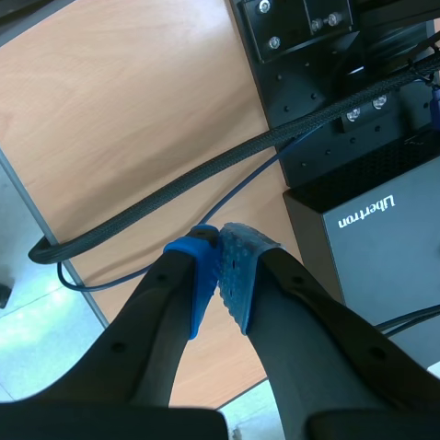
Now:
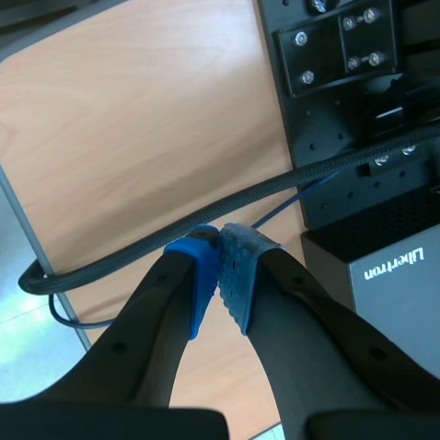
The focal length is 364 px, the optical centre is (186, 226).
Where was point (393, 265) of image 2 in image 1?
[365, 213]
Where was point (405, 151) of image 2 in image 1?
[376, 105]
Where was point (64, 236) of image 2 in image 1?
[64, 208]
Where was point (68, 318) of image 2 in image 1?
[75, 283]
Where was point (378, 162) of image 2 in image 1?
[351, 117]
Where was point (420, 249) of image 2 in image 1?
[390, 197]
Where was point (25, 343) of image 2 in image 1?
[48, 324]
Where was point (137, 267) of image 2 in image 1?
[132, 234]
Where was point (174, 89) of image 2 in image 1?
[150, 66]
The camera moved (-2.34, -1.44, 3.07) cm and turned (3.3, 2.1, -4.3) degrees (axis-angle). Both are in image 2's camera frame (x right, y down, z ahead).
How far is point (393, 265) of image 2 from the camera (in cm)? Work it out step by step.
Same point in image 1: (365, 213)
Lens distortion: small
Corrected for the turn = (365, 213) rotated by (-3.3, -2.1, 4.3) degrees = (349, 247)
Disparity in x = 349 - 393 = -44 px
Pixels from centre = 349 - 186 = 163 px
Depth = (focal length * move right - pixels from centre * move ahead) / disparity = (364 * (-2.34) - 163 * 3.07) / (-44) = (-851.76 - 500.41) / (-44) = -1352.17 / (-44) = 30.7 cm
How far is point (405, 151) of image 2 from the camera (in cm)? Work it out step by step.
Same point in image 1: (376, 105)
Lens distortion: small
Corrected for the turn = (376, 105) rotated by (-3.3, -2.1, 4.3) degrees = (364, 143)
Disparity in x = 364 - 405 = -41 px
Pixels from centre = 364 - 186 = 178 px
Depth = (focal length * move right - pixels from centre * move ahead) / disparity = (364 * (-2.34) - 178 * 3.07) / (-41) = (-851.76 - 546.46) / (-41) = -1398.22 / (-41) = 34.1 cm
